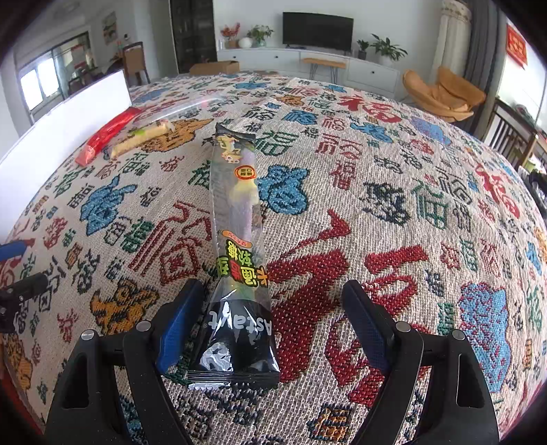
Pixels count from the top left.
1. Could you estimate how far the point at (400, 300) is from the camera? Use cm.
11.2 centimetres.
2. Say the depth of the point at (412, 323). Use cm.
10.1 centimetres.
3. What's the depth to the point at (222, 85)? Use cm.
38.6 centimetres.
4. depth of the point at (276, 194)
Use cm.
16.8 centimetres.
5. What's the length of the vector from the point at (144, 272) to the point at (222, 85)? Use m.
0.424 metres.
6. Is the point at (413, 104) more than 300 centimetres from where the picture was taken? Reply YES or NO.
NO.
